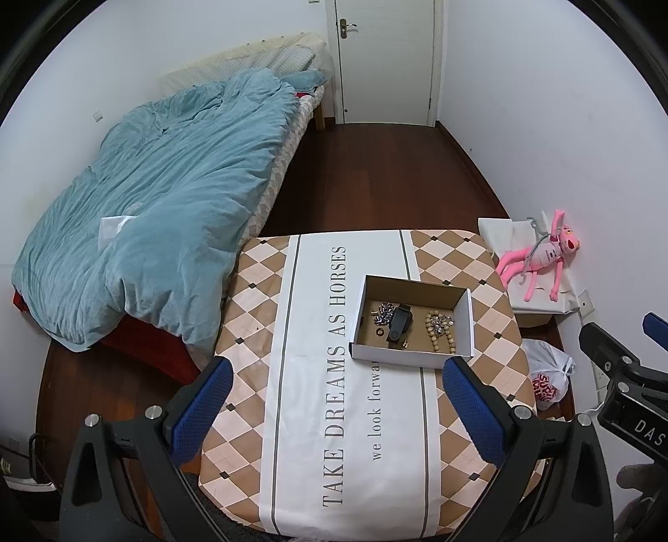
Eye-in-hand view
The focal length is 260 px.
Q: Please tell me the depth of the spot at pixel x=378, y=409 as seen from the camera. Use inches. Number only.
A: 13.7
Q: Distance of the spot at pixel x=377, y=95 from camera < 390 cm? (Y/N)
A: Y
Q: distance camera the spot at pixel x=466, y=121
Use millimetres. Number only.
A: 1374
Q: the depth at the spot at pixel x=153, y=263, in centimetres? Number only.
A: 35.8
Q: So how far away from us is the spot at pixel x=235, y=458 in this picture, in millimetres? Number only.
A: 307
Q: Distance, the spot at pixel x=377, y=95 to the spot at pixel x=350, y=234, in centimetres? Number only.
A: 197.6
